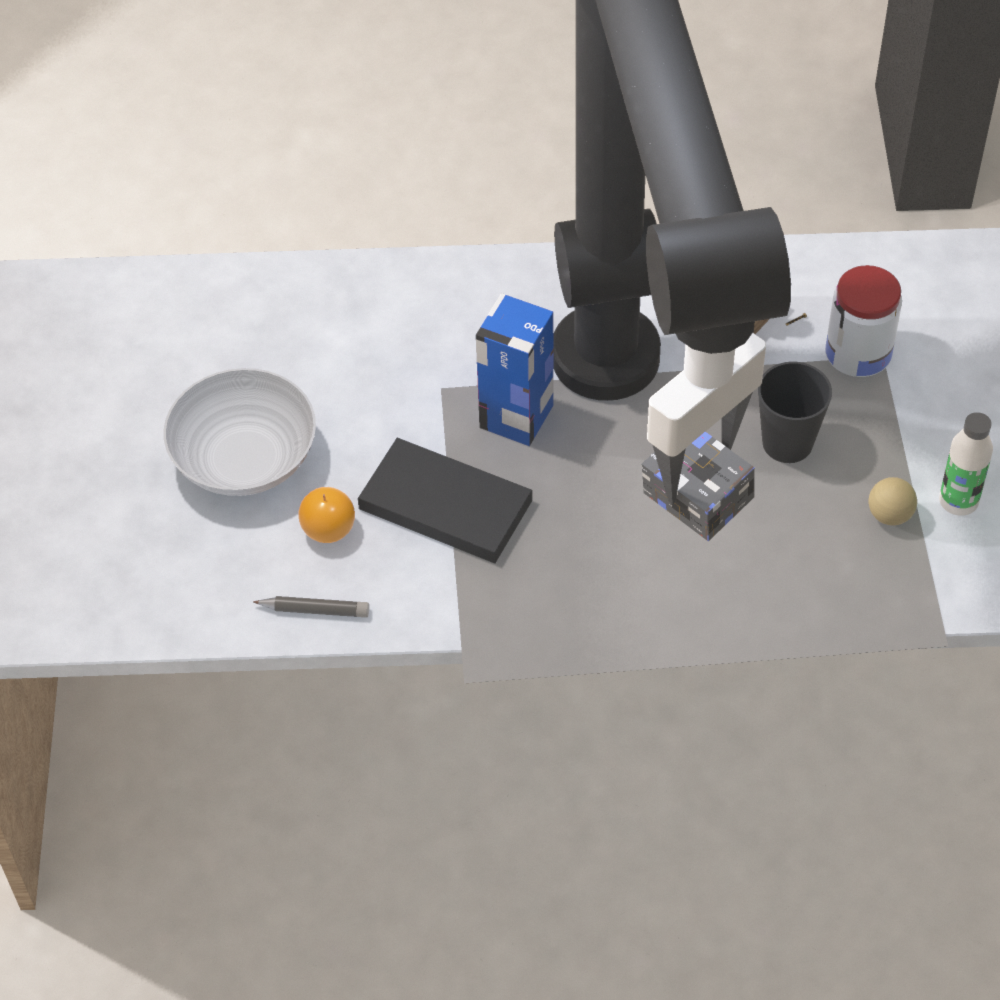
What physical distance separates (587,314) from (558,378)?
0.131 m

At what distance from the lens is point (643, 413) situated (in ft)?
9.249

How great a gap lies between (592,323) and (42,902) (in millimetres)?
1124

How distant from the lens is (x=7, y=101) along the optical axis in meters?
4.021

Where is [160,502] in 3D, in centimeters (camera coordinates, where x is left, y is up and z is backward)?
(40.8, -0.3, -275.6)

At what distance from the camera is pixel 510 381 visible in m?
2.704

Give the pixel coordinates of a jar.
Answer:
(863, 321)

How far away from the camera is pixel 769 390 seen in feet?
9.009

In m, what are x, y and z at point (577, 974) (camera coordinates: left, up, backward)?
(-0.103, -0.633, -3.057)

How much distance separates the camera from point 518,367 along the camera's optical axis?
267.5 cm

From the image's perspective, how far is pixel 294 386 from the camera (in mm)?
2777

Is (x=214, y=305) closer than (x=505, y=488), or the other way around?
(x=505, y=488)

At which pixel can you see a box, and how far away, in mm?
(515,369), 2681 mm

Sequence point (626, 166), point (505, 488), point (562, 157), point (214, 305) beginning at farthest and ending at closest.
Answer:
1. point (562, 157)
2. point (214, 305)
3. point (505, 488)
4. point (626, 166)

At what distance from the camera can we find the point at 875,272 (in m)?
2.778

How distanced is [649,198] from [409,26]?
1.943ft

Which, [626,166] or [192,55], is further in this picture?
[192,55]

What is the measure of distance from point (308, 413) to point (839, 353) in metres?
0.655

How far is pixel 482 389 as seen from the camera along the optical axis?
274.3 cm
